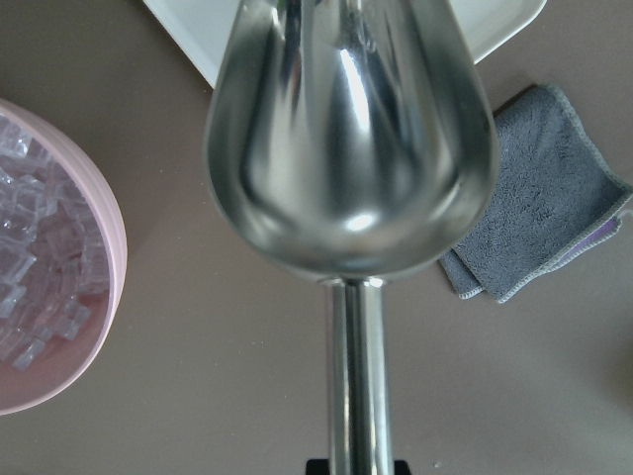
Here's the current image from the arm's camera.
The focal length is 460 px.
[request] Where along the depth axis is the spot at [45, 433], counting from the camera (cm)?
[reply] 39.3 centimeters
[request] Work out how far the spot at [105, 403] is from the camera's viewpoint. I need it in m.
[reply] 0.386 meters
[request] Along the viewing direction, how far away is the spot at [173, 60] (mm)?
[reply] 306 millimeters
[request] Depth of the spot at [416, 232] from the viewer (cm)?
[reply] 12.2 centimeters
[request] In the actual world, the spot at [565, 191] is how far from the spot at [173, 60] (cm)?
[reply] 29.2 centimeters
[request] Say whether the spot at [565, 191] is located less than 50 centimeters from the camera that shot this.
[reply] yes
